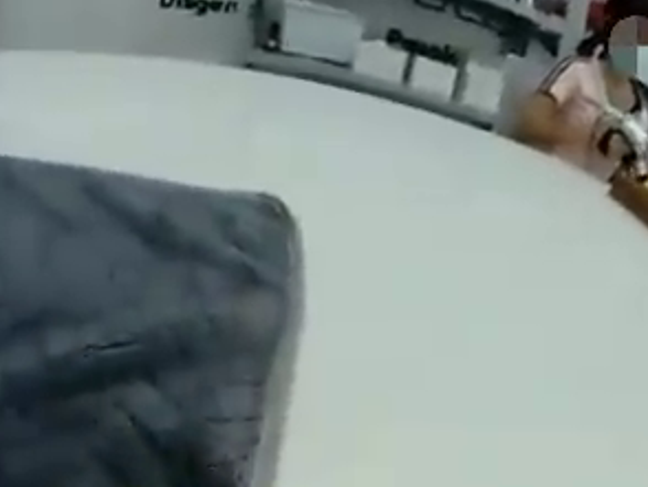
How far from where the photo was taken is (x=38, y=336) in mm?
144

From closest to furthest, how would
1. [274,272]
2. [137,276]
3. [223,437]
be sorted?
[223,437], [137,276], [274,272]

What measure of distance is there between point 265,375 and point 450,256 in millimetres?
193

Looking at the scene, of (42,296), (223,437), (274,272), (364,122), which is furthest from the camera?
(364,122)

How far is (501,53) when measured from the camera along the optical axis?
99.43 inches

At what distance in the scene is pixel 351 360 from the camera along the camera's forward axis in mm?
191

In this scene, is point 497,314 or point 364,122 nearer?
point 497,314

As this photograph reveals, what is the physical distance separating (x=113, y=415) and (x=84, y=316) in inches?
2.03

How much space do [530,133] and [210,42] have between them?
76.04 inches

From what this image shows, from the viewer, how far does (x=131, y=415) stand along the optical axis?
0.13 meters

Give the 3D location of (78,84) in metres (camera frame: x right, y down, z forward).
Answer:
(-0.332, -0.236, 0.568)

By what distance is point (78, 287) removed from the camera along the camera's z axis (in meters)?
0.17

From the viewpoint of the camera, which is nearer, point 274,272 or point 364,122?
point 274,272

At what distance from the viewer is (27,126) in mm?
366

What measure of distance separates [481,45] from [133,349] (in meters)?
2.85

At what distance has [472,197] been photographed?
475mm

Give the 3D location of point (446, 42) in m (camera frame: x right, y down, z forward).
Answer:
(0.769, -1.164, 2.513)

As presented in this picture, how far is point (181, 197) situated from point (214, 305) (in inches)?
4.26

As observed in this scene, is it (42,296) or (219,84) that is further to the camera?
(219,84)

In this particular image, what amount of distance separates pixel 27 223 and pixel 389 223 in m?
0.24

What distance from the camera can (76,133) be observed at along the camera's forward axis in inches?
14.38

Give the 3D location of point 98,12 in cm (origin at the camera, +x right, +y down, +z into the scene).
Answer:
(-124.6, -143.4, 231.1)

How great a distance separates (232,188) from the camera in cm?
32.1
